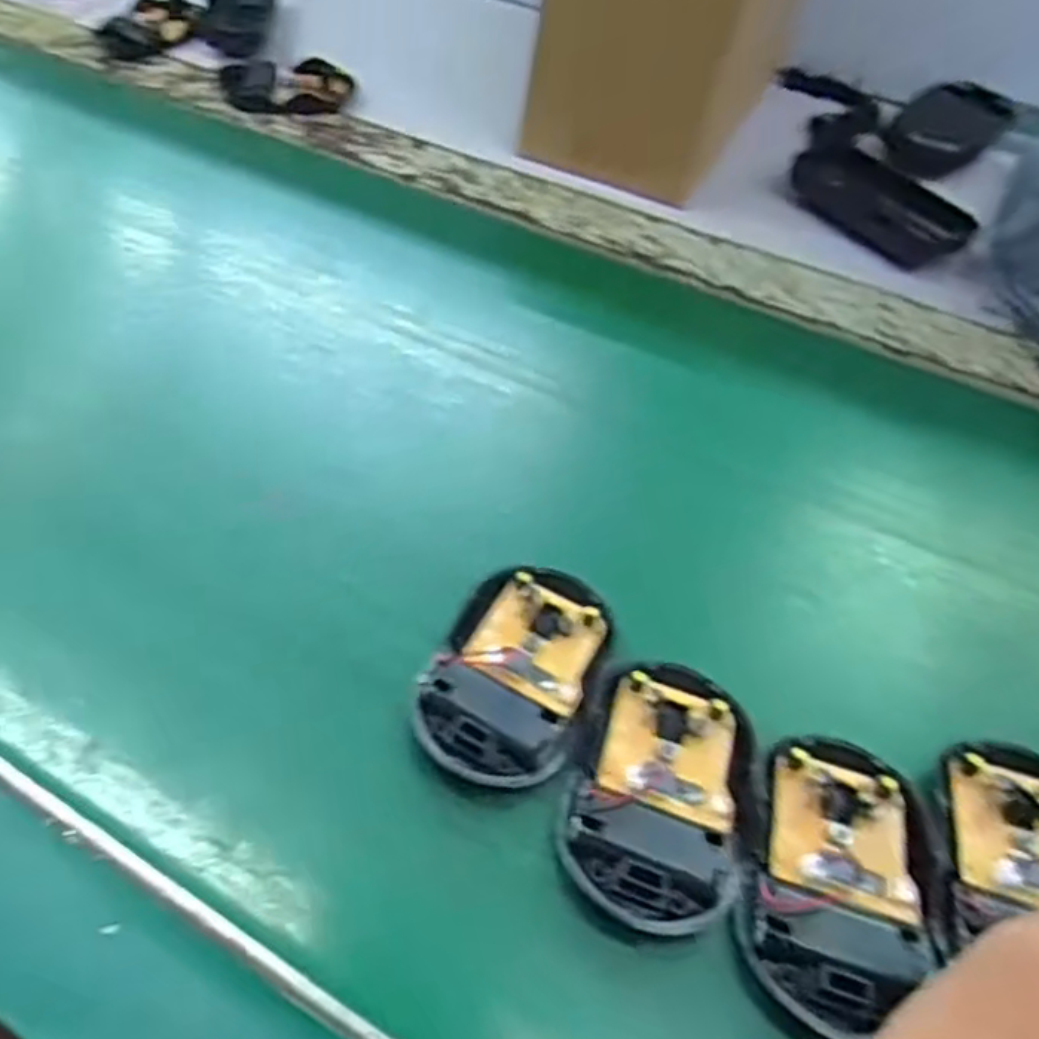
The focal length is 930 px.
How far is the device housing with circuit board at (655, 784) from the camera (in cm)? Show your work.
Endpoints: (654, 663), (655, 939)
Real size: about 9.6 cm
Size in pixels = sqrt((655 - 654)^2 + (939 - 663)^2) = 276 px
Depth = focal length * real size / size in pixels = 930 * 9.6 / 276 = 32.3 cm
